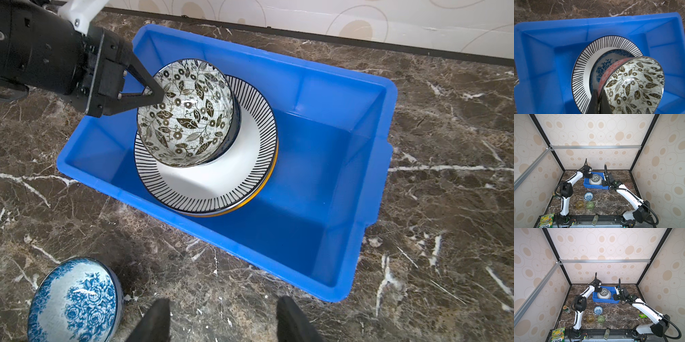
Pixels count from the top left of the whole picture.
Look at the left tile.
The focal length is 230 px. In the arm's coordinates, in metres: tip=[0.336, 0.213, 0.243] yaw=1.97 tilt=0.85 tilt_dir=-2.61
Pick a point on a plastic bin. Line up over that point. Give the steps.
Plastic bin: at (304, 225)
Going straight down, the gripper lands at: (246, 286)
Gap right in the image: about 0.083 m
Gap up in the image: about 0.073 m
Image right, in the arm's axes = (cos(yaw), sin(yaw)) = (cos(1.97), sin(1.97)) = (-0.389, 0.921)
Image up, in the arm's axes = (-sin(yaw), cos(yaw)) = (-0.921, -0.389)
Move = gap right * image right + gap up * image up = 0.083 * (-0.389, 0.921) + 0.073 * (-0.921, -0.389) = (-0.100, 0.048) m
Goal = tip + move = (0.336, 0.213) + (-0.100, 0.048) = (0.236, 0.261) m
Length of the move = sqrt((-0.100)^2 + 0.048^2) = 0.111 m
Lined up before the move (within 0.02 m)? 0.111 >= 0.02, so no
